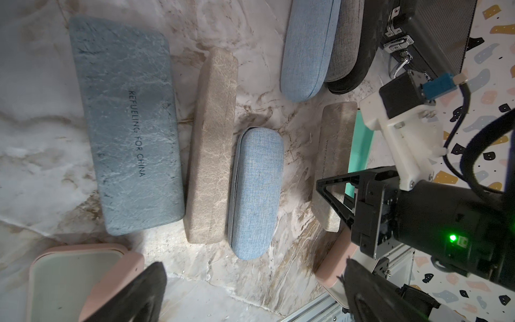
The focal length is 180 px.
tool tip to the taupe case at pixel 211,145, distance please
Round it.
0.10 m
tool tip to the slate-blue case at pixel 125,125, distance please
Round it.
0.14 m
